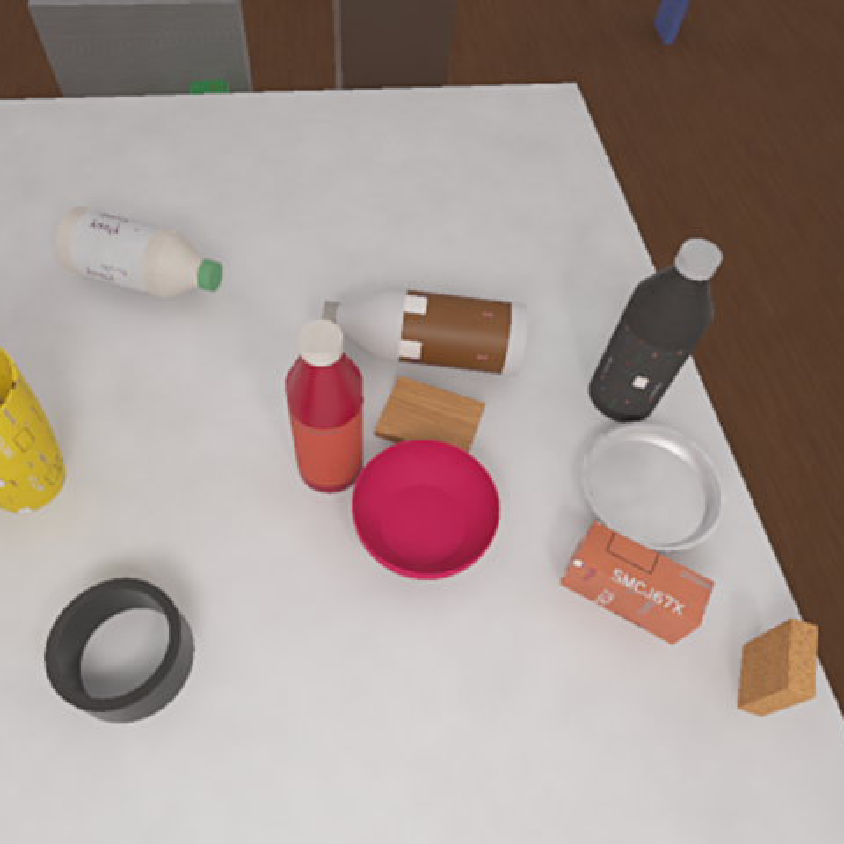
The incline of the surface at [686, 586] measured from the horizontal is 0 degrees.
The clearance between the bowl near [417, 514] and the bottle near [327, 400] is 0.010 meters.
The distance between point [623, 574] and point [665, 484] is 0.135 meters.
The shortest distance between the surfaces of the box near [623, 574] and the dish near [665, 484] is 0.017 meters.
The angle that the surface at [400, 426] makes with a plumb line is 89 degrees.
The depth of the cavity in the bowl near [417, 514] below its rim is 0.038 meters.
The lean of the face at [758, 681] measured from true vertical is 0 degrees.
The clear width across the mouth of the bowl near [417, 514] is 0.119 meters.
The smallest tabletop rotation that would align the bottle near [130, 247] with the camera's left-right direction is 16 degrees.
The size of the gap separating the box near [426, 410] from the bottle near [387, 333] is 0.013 meters.
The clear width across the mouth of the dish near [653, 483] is 0.119 meters.
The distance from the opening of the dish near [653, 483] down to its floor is 0.014 meters.
